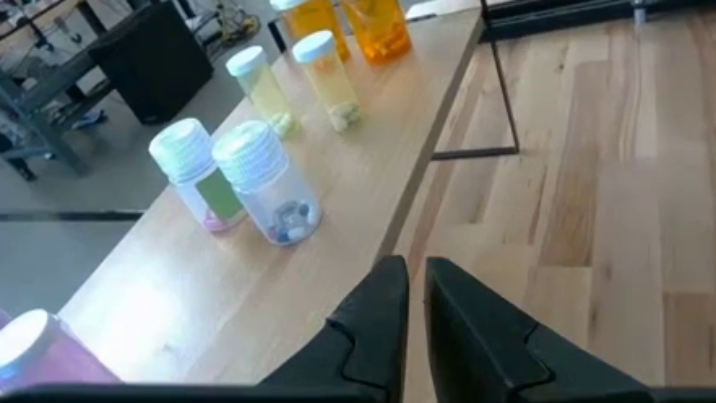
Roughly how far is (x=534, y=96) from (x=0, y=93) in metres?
3.069

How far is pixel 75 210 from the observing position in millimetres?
2669

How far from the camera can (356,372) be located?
6.1 cm

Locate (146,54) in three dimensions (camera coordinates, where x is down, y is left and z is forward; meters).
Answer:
(-0.845, 1.210, 3.030)

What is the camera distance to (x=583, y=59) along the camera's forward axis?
559mm

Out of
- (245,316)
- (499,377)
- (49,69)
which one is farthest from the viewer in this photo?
(49,69)

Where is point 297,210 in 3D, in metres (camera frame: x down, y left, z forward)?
(0.004, 0.031, 0.273)

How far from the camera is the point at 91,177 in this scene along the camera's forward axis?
289.5cm

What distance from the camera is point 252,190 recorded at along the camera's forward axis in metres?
0.259

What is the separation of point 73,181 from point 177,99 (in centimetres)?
73.8

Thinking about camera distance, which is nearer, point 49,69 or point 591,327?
point 591,327

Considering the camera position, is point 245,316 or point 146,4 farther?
point 146,4

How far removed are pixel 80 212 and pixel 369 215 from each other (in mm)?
2738

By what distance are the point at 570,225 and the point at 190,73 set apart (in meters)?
3.226

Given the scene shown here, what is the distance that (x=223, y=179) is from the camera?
0.297m

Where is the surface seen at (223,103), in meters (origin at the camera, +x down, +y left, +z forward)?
(-0.559, 0.763, 2.998)

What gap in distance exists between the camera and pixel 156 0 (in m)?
3.489

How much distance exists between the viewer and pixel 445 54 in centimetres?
37.1

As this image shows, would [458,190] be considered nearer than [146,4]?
Yes

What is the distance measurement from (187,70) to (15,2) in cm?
96.7

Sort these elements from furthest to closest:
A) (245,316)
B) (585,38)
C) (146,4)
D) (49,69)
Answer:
(146,4)
(49,69)
(585,38)
(245,316)

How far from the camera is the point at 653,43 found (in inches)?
20.91
